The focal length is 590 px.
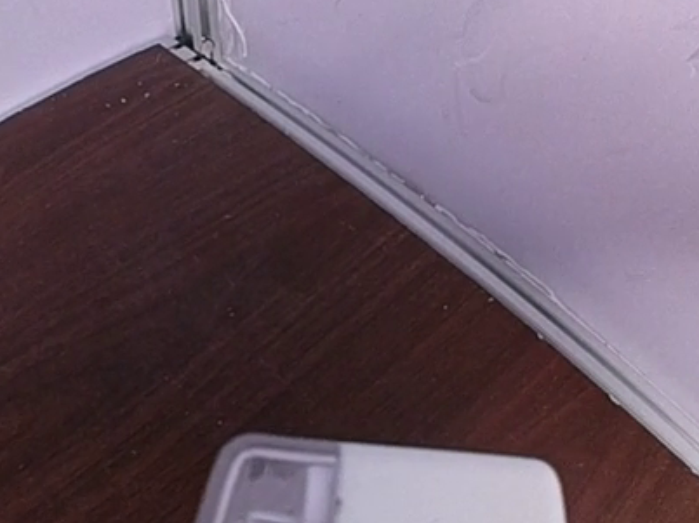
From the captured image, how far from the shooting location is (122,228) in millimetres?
330

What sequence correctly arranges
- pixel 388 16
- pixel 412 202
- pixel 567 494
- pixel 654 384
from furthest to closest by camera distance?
pixel 412 202 → pixel 388 16 → pixel 654 384 → pixel 567 494

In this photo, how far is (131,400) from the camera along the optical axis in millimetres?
264

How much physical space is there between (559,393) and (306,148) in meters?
0.22

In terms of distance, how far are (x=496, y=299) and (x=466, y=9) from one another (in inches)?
6.53

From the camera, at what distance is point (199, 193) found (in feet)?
1.15

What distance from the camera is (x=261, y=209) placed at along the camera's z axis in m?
0.35

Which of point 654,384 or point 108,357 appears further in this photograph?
point 654,384

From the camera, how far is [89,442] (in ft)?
0.81

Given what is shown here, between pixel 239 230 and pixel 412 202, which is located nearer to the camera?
pixel 239 230

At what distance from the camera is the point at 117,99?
407 mm

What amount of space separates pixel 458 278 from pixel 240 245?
4.83 inches

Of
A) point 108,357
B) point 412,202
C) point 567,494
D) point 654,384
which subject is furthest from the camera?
point 412,202

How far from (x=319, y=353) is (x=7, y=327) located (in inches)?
6.71

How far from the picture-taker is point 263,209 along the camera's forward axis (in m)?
0.35

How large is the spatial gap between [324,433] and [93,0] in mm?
383

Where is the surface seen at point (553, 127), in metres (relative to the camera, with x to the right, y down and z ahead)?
(0.114, -0.076, 0.313)

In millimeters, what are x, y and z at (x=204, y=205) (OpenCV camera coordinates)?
(-87, -34, 346)

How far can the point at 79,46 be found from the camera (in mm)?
431

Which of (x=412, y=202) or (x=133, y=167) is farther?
(x=412, y=202)

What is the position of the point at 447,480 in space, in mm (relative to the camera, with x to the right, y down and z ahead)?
(12, 26, 66)

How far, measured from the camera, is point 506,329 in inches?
12.11

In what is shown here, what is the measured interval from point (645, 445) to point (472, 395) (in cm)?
9.9
